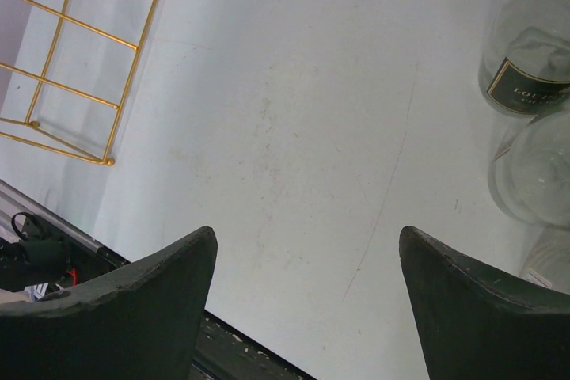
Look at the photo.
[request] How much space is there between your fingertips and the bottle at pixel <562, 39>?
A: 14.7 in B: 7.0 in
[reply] B
